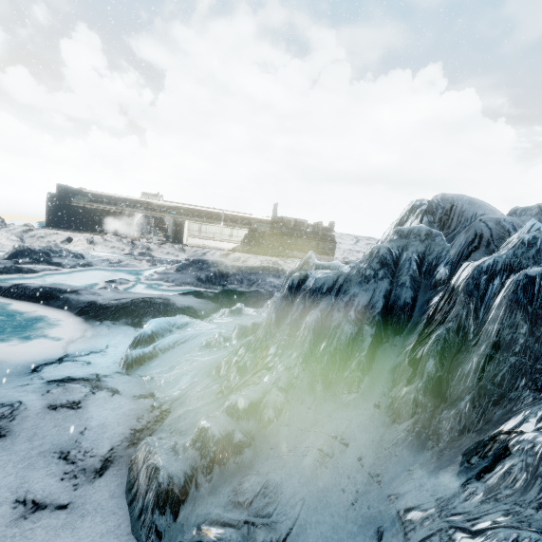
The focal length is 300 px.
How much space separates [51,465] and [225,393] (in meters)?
2.60

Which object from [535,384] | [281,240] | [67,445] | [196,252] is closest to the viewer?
[535,384]

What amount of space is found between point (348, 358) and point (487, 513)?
7.22 feet

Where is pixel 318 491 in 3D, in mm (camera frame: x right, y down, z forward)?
(510, 2352, 3135)

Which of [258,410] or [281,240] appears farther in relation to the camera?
[281,240]

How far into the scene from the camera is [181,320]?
9769 millimetres

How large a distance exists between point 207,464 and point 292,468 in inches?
42.5

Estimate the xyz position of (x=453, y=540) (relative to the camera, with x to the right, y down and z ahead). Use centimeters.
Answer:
(142, 211, 224)

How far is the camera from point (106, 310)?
11.4 m

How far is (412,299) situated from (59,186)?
134 ft

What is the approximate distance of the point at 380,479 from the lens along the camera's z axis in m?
3.05

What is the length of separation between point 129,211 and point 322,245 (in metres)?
22.6

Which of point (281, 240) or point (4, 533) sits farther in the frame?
point (281, 240)

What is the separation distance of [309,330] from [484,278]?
2375 millimetres

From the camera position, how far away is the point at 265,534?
290cm

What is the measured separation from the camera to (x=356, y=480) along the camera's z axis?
3127mm

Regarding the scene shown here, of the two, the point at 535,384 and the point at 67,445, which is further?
the point at 67,445

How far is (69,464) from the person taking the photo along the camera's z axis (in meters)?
4.40

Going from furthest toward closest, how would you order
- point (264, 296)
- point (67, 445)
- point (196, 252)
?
point (196, 252) → point (264, 296) → point (67, 445)

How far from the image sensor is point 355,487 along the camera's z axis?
121 inches

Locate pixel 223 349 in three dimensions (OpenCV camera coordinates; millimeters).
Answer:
(-1137, 1925, 7339)

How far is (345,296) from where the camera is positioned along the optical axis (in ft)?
16.1

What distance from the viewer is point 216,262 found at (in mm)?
21398
